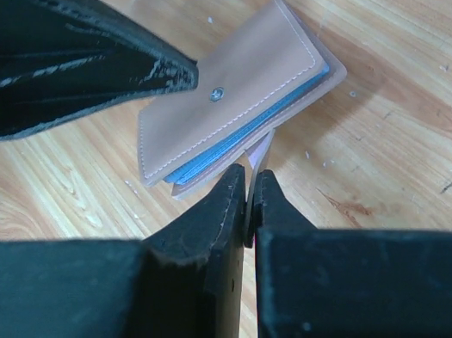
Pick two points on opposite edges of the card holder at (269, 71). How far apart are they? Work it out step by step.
Actual span: about 10.7 cm
Edge pixels: (142, 180), (313, 34)
Span in pixels = sqrt((313 - 142)^2 + (180 - 34)^2) = 225 px
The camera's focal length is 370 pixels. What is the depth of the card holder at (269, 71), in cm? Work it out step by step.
Distance from the camera = focal length * actual span / span in pixels = 370 * 10.7 / 225 = 17.6 cm
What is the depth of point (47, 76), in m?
0.126
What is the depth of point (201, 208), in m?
0.101
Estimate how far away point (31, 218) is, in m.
0.277
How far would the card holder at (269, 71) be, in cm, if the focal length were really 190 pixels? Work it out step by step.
Distance from the camera = focal length * actual span / span in pixels = 190 * 10.7 / 225 = 9.0 cm
